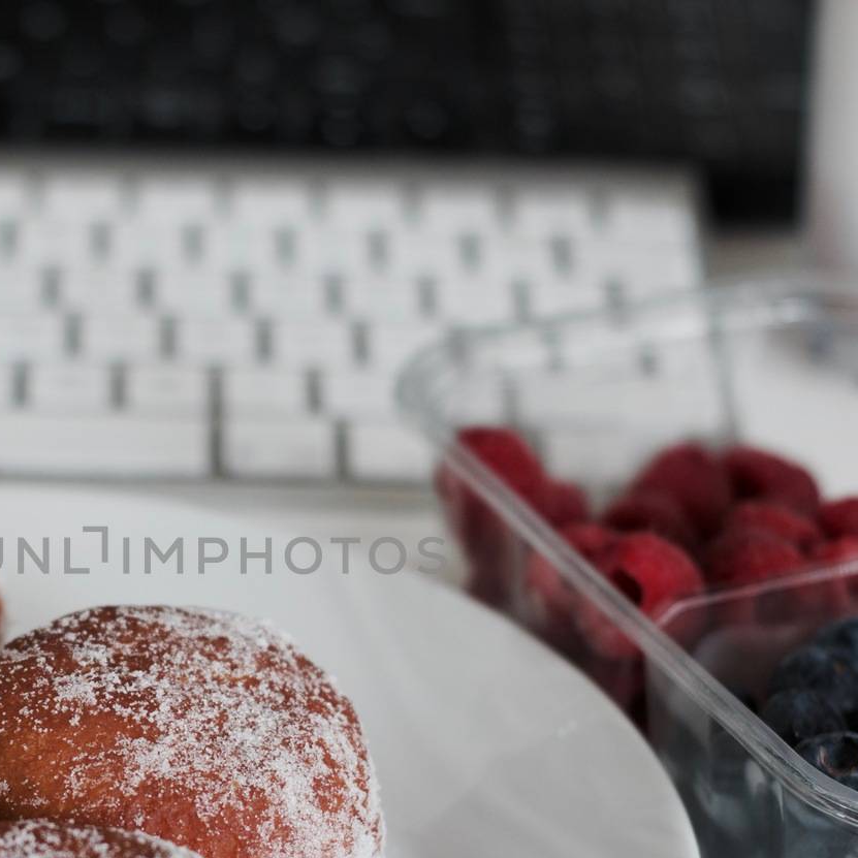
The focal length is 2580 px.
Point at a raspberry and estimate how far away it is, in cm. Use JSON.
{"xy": [640, 583], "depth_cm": 41.1}
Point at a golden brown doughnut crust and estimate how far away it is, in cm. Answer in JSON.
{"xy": [180, 755], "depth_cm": 36.0}
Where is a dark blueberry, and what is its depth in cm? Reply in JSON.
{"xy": [827, 680], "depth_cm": 38.6}
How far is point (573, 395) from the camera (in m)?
0.492
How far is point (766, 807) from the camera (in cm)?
37.1
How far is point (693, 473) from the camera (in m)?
0.451
